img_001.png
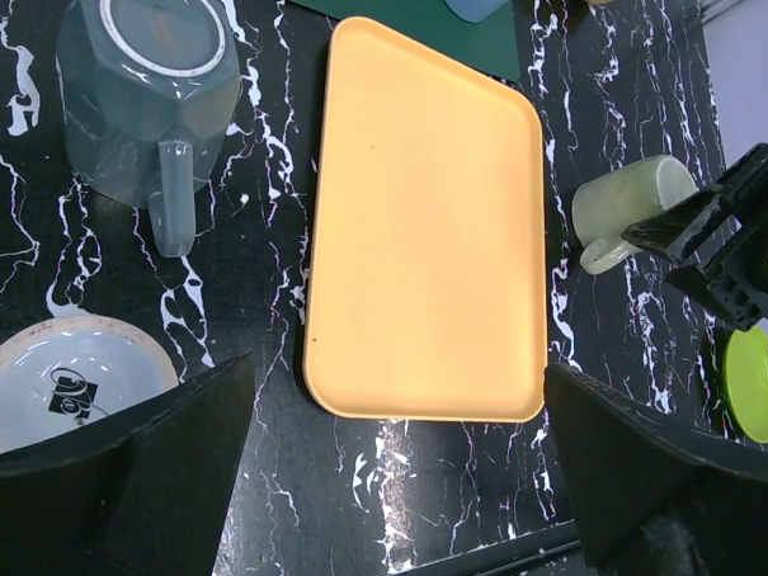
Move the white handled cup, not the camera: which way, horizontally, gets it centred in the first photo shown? Left.
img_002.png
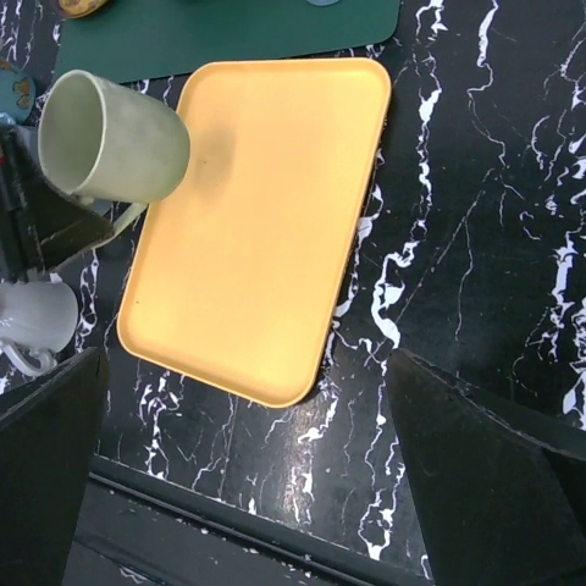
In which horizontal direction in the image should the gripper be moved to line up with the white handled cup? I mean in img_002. Left.
